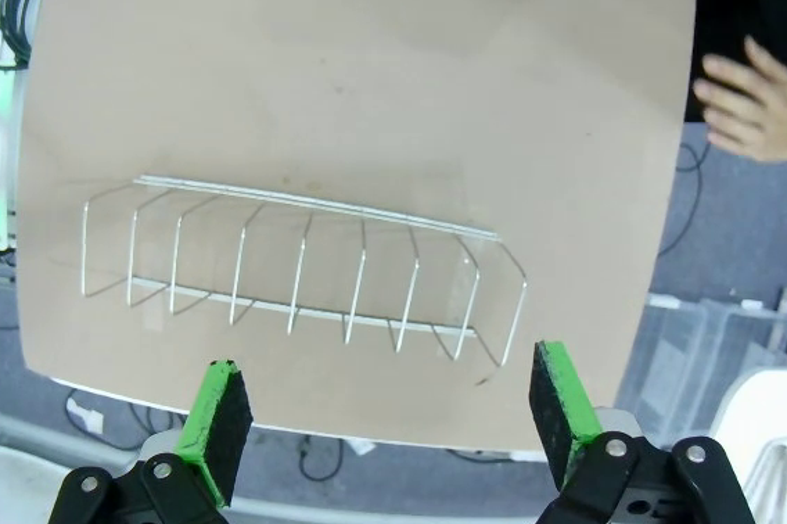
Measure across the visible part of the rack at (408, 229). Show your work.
Physical size ~ 11.4 cm
Edge pixels: (292, 331), (313, 197)
Size in pixels = sqrt((313 - 292)**2 + (331 - 197)**2) = 136 px
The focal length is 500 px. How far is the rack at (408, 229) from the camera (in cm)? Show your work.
Distance from the camera = focal length * physical size / size in pixels = 500 * 11.4 / 136 = 41.9 cm
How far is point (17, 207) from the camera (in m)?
0.368
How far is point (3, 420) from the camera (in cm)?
133.5
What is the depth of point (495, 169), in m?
0.401
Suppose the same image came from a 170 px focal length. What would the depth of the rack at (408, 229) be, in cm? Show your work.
Distance from the camera = focal length * physical size / size in pixels = 170 * 11.4 / 136 = 14.2 cm
